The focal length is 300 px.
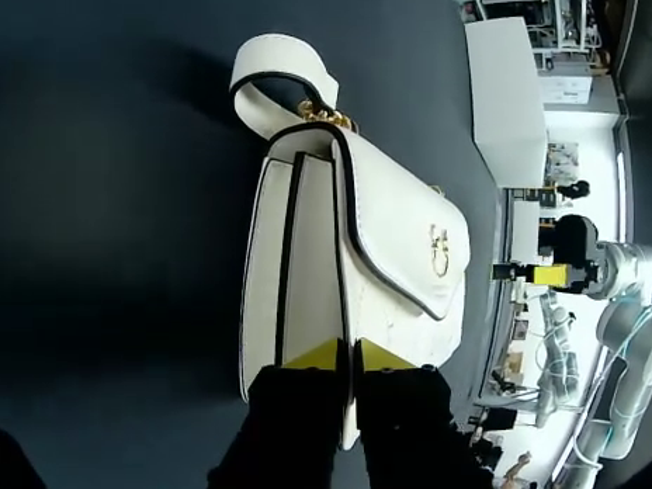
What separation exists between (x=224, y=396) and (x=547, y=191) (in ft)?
18.878

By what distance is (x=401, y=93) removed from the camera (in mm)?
260

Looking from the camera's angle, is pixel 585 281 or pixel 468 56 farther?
pixel 468 56

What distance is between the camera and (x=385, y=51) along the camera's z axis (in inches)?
9.18

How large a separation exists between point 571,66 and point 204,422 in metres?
5.044

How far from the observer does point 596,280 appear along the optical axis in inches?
10.75

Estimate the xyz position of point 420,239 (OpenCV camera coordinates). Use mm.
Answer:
(49, -2, 150)

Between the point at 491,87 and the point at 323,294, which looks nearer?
the point at 323,294

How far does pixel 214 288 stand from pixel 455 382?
1.869 ft

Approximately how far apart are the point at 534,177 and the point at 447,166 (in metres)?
0.369

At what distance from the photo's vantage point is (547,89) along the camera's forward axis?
10.342 feet

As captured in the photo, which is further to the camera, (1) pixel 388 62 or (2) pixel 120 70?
(1) pixel 388 62

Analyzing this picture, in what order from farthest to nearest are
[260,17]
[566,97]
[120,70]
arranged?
[566,97] → [260,17] → [120,70]

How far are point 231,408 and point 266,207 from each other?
10.8 cm

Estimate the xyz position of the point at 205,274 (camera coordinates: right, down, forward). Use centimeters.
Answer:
(-5.5, 1.4, 12.7)

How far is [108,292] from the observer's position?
0.092 metres

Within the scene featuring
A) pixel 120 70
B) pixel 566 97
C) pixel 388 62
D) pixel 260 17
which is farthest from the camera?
pixel 566 97

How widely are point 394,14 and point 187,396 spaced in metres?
0.371

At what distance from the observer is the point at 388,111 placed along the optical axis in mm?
242

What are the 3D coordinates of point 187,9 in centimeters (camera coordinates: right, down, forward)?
(-6.9, -11.0, 9.6)

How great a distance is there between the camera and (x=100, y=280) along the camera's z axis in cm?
8.9

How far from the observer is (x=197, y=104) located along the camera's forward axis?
0.114 m

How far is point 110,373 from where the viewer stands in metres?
0.090
